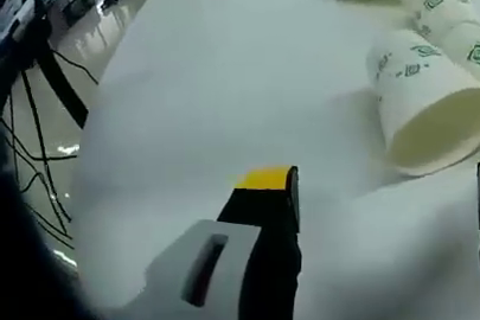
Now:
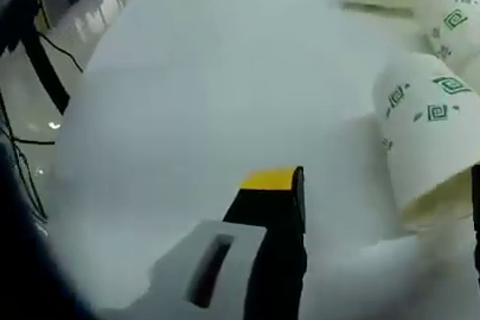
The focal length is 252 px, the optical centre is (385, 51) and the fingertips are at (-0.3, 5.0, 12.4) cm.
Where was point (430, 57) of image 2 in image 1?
[409, 32]
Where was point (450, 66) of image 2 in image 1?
[429, 40]
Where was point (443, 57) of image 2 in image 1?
[425, 34]
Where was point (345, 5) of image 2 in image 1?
out of view
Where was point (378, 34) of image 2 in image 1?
[369, 23]
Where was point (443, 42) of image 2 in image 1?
[424, 21]
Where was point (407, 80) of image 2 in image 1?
[390, 49]
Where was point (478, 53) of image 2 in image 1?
[452, 28]
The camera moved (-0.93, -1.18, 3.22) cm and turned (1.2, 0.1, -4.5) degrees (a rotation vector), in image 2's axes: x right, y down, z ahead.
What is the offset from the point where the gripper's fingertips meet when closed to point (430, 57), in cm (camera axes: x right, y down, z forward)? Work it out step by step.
Match in image 1: (409, 32)
Lens distortion: too large to triangulate
Estimated depth ≈ 14.5 cm
Right of the camera = (x − centre x) × depth / focal length = (430 − 385) × 14.5 / 252 = 2.6 cm
Down from the camera = (y − centre y) × depth / focal length = (57 − 51) × 14.5 / 252 = 0.3 cm
Offset = (right, down, depth) − fingertips = (2.6, 0.3, 14.5) − (-0.3, 5.0, 12.4) = (2.9, -4.7, 2.1) cm
Between the fingers? no
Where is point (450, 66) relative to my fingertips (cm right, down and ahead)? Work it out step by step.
Match in image 1: (429, 40)
Lens distortion: too large to triangulate
Estimated depth ≈ 18.4 cm
Right of the camera ≈ 4.9 cm
Down from the camera ≈ 1.2 cm
Offset = (right, down, depth) − fingertips = (4.9, 1.2, 18.4) − (-0.3, 5.0, 12.4) = (5.2, -3.8, 6.0) cm
Between the fingers? no
